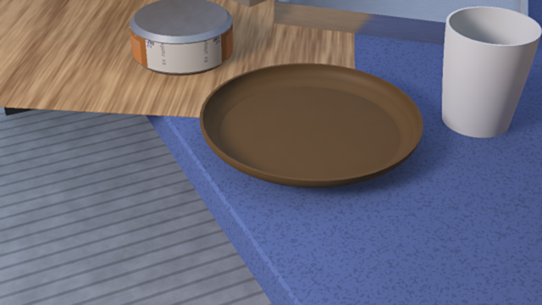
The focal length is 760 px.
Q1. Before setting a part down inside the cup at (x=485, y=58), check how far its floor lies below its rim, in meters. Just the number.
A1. 0.070

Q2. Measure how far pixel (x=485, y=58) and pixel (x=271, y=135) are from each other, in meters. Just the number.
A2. 0.154

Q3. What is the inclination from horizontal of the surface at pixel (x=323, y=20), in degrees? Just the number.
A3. 90

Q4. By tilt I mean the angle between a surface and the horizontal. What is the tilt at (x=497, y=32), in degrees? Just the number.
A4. 86

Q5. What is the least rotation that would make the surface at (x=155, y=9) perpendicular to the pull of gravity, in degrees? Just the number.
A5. 0

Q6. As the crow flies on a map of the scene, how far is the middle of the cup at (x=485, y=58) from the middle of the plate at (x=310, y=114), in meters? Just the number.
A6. 0.127

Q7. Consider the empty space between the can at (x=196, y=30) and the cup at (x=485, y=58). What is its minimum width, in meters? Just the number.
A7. 0.177

